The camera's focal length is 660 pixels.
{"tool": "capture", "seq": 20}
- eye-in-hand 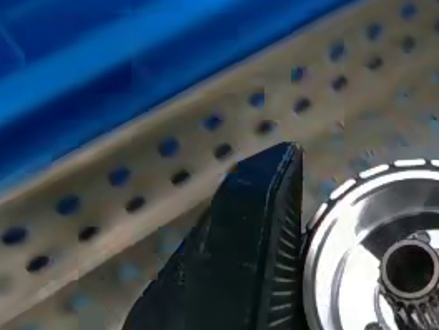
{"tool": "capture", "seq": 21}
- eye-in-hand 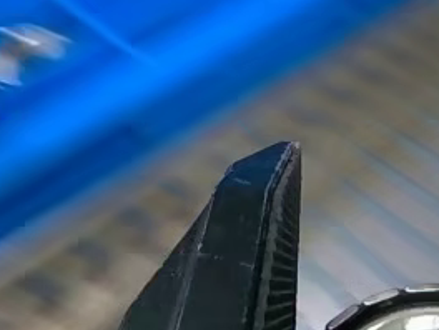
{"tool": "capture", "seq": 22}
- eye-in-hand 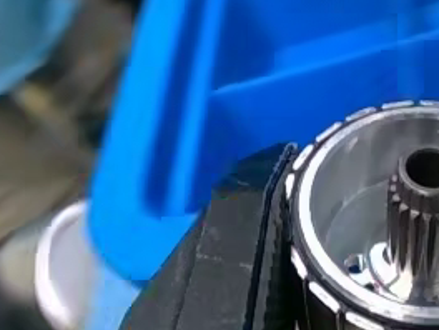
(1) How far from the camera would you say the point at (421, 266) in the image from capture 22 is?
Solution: 0.077 m
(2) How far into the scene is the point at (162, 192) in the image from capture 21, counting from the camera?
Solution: 0.208 m
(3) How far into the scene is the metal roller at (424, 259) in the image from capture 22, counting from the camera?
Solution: 0.076 m
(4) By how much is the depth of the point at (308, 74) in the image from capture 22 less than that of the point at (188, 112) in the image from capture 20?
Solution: 0.030 m
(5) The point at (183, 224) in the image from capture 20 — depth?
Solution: 0.195 m
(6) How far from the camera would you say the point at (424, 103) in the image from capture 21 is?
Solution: 0.222 m
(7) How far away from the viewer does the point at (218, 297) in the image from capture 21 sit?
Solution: 0.067 m
